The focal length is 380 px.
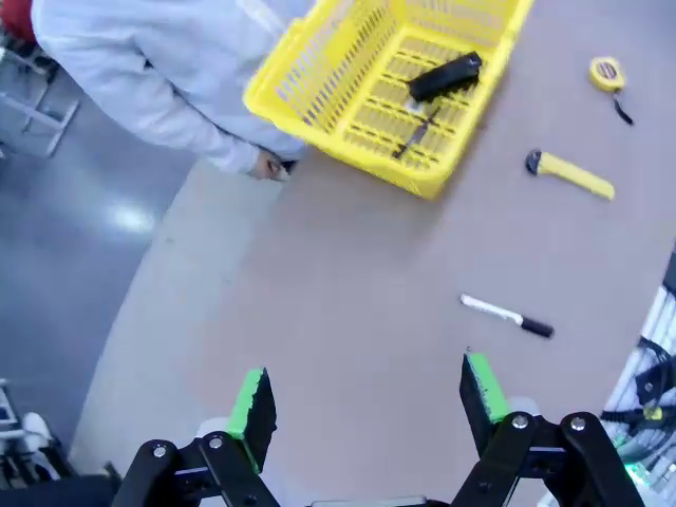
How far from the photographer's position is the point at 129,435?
1.667 m

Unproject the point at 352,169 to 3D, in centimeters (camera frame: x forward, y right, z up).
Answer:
(57.3, 2.5, 13.4)

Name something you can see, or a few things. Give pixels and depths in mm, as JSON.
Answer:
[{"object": "thin pen", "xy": [417, 131], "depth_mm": 547}, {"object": "black block", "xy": [444, 77], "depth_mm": 498}]

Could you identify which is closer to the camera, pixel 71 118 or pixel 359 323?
pixel 359 323

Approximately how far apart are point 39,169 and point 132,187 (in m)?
1.358

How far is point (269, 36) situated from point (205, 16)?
5.05 inches

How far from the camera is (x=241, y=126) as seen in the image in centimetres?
72.9

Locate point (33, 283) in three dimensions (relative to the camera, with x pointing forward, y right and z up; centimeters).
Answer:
(217.7, -221.8, -19.1)

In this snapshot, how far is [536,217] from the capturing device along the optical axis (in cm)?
48.3

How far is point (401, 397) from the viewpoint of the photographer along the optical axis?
49.8 cm

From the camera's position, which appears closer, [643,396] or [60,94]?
[643,396]

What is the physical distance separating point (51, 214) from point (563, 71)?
297.3cm

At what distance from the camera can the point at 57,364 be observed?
195.6cm

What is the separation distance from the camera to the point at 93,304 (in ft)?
6.242

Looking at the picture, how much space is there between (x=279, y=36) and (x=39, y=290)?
2602 millimetres

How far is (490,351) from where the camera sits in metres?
0.474

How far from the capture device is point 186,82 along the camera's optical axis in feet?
1.896

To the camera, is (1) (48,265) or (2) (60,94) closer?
(1) (48,265)
